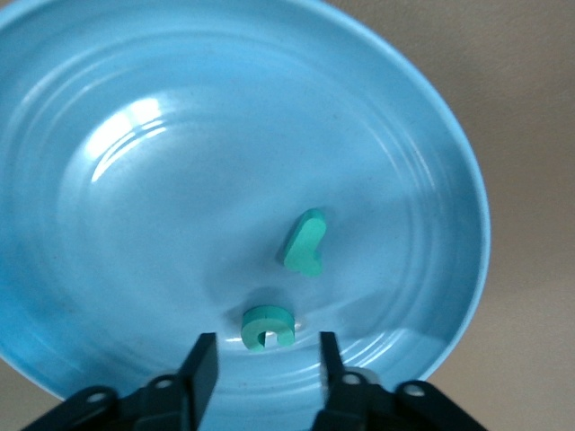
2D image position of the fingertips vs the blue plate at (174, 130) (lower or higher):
lower
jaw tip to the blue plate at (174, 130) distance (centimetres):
10.7
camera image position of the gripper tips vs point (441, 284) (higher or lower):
lower
